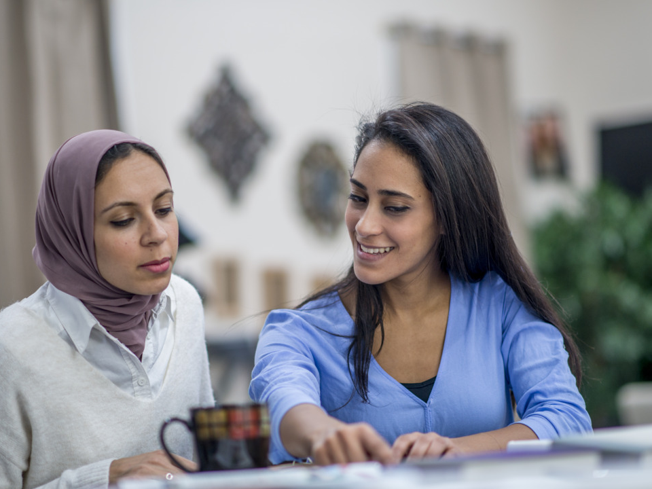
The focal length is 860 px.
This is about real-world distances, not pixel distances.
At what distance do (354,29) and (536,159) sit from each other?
71.9 inches

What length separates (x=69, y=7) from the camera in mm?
4261

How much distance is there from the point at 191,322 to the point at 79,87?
300 cm

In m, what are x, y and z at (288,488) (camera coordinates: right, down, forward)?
(-0.03, 0.20, 0.72)

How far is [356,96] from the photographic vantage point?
17.5 feet

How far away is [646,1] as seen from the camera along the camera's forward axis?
6.15m

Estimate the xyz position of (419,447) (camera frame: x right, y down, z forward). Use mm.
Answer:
(113, 245, 1038)

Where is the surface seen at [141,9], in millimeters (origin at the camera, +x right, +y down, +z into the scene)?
(-988, -1257, 4606)

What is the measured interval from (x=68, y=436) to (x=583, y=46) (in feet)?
19.9

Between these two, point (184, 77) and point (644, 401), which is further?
point (184, 77)

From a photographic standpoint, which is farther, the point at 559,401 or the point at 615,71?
the point at 615,71

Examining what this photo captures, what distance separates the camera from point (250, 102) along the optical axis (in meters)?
4.95

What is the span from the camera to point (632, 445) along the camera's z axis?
0.88 metres

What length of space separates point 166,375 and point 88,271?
211mm

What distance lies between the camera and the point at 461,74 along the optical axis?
19.5 ft

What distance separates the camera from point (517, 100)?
252 inches

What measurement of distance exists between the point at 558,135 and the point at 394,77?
1544mm

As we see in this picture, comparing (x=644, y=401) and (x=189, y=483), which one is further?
(x=644, y=401)

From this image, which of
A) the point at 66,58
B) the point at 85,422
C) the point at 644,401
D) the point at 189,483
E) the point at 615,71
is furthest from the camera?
the point at 615,71

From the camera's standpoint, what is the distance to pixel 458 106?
5871mm

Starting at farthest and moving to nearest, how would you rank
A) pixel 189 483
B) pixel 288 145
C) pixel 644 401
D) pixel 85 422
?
pixel 288 145
pixel 644 401
pixel 85 422
pixel 189 483

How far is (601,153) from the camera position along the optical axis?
20.9 feet

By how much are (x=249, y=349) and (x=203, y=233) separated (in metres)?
0.74
